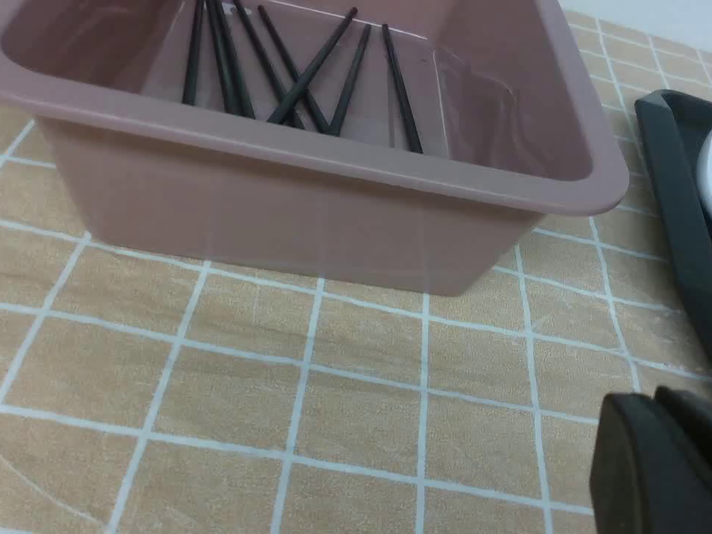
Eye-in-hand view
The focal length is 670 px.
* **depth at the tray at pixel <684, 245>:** 32.8 cm
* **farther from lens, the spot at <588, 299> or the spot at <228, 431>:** The spot at <588, 299>
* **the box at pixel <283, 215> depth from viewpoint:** 24.8 cm
